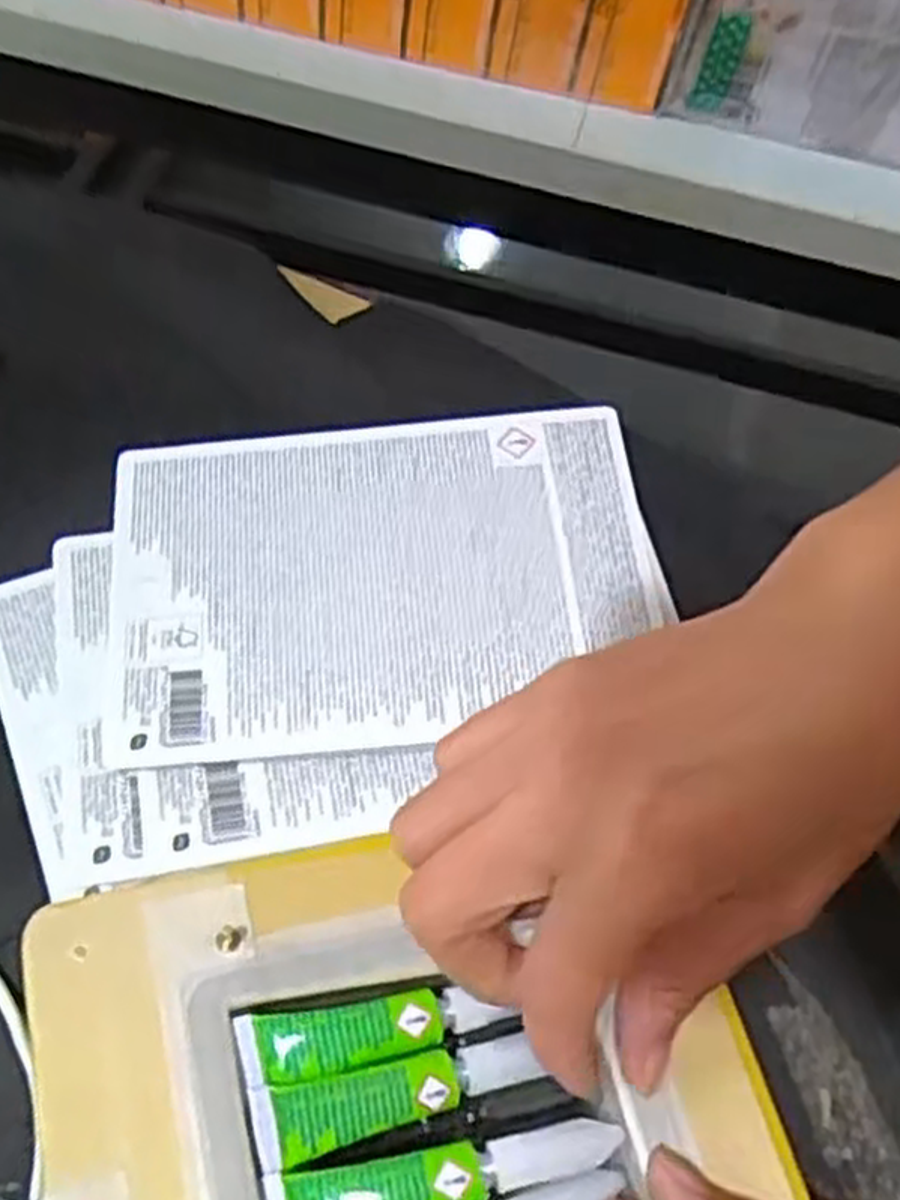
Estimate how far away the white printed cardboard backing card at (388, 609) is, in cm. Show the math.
Edges: (111, 616), (659, 563)
Real size ≈ 17.3 cm
Apparent size = √((659 − 111)² + (616 − 563)²) = 551 px
Focal length ≈ 1110 px
Distance = focal length × real size / apparent size = 1110 × 17.3 / 551 = 34.9 cm
